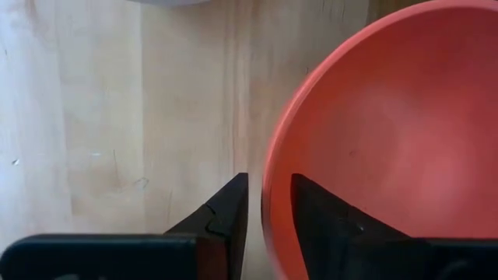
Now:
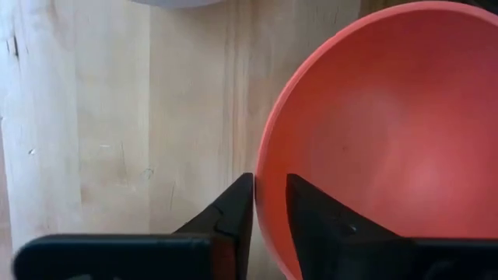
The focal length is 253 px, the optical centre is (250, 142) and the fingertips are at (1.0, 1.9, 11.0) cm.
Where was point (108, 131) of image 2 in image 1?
[98, 138]
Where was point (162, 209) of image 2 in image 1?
[158, 220]
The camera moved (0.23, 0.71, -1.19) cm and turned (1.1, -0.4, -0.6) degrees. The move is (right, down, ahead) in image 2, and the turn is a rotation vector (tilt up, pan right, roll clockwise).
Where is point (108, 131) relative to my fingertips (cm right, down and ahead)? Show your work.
In image 1: (98, 138)
Lens distortion: small, but there's too little parallax to triangulate reliably
Estimated depth ≈ 16.4 cm
Right of the camera = (x − centre x) × depth ÷ focal length = (108 − 250) × 16.4 ÷ 253 = -9.2 cm
Down from the camera = (y − centre y) × depth ÷ focal length = (131 − 142) × 16.4 ÷ 253 = -0.7 cm
Offset = (right, down, depth) − fingertips = (-9.2, -0.7, 16.4) − (1.0, 1.9, 11.0) = (-10.2, -2.6, 5.4) cm
Between the fingers? no
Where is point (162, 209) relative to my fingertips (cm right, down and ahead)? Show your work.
In image 1: (158, 220)
Lens distortion: small
Corrected for the turn = (158, 220) rotated by (-1.1, 0.4, 0.6) degrees = (159, 224)
Parallax in y = 224 − 209 = 15 px
Pixels from centre = 224 − 142 = 82 px
Depth = (focal length × move down − pixels from centre × move ahead) ÷ parallax = (253 × 0.71 − 82 × (-1.19)) ÷ 15 = (179.63 − (-97.58)) ÷ 15 = 277.21 ÷ 15 = 18.5 cm
Right of the camera = (x − centre x) × depth ÷ focal length = (162 − 250) × 18.5 ÷ 253 = -6.4 cm
Down from the camera = (y − centre y) × depth ÷ focal length = (209 − 142) × 18.5 ÷ 253 = 4.9 cm
Offset = (right, down, depth) − fingertips = (-6.4, 4.9, 18.5) − (1.0, 1.9, 11.0) = (-7.4, 3.0, 7.5) cm
Between the fingers? no
